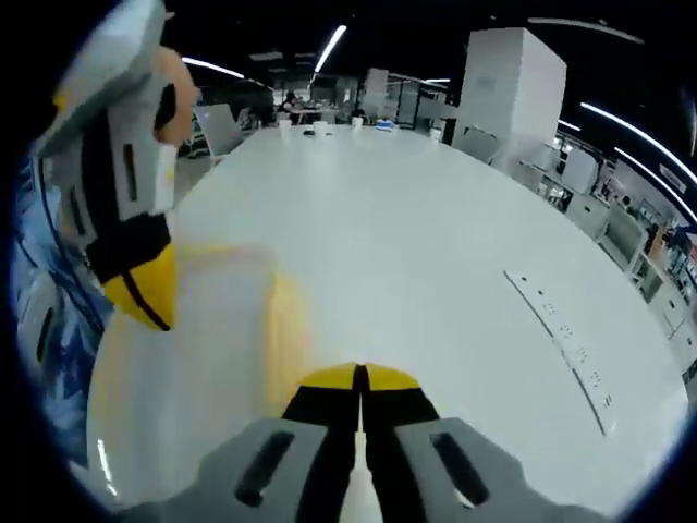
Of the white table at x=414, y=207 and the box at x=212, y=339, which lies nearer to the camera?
The box

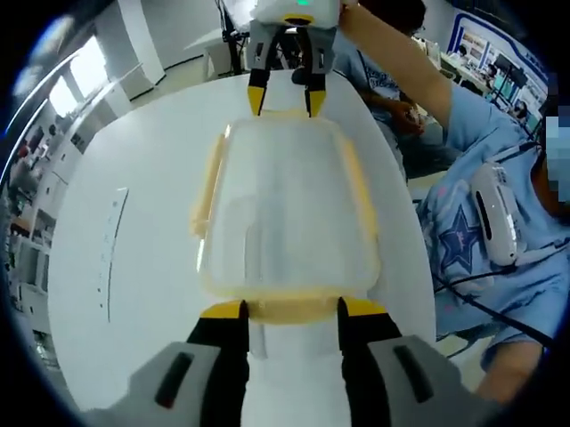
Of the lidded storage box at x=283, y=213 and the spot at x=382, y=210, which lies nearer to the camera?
The lidded storage box at x=283, y=213

